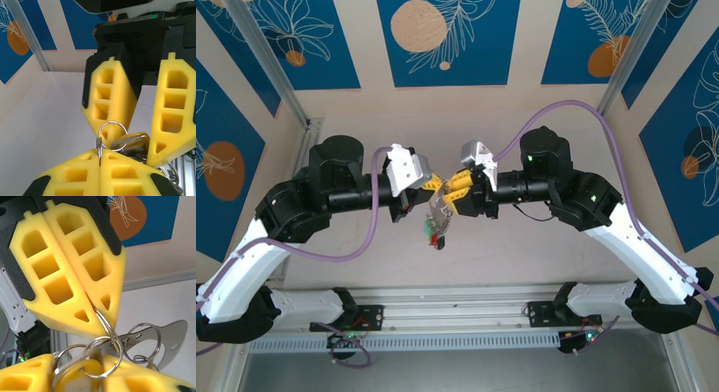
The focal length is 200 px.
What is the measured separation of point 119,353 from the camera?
3.45 inches

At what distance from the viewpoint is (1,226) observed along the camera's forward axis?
0.081m

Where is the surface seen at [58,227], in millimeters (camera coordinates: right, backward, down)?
(-18, -85, -30)

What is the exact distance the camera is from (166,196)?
2.176 ft

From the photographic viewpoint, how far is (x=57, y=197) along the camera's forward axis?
3.42 inches

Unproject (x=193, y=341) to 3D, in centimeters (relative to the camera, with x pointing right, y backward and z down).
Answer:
(27.4, -59.4, 13.6)

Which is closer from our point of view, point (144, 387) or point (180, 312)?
point (144, 387)

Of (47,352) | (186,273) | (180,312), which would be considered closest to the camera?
(47,352)

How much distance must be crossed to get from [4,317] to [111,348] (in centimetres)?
70.8

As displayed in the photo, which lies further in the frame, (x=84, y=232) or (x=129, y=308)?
(x=129, y=308)

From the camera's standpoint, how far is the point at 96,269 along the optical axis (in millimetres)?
91

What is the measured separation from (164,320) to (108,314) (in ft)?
2.010

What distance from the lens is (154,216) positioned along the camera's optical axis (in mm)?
701

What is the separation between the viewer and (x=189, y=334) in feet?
2.012

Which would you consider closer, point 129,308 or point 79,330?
point 79,330

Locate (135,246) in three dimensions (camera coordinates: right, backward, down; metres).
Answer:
(0.141, -0.767, -0.181)

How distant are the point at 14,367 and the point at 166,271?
887 mm

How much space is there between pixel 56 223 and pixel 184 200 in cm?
73.3

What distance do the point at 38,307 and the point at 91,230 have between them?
41 mm

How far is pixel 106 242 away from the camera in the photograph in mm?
87

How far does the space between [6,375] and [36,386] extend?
14 mm

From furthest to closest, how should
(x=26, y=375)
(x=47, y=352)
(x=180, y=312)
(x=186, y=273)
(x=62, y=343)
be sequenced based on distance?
(x=186, y=273) > (x=180, y=312) > (x=62, y=343) > (x=47, y=352) > (x=26, y=375)

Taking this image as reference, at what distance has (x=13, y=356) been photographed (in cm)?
57.6
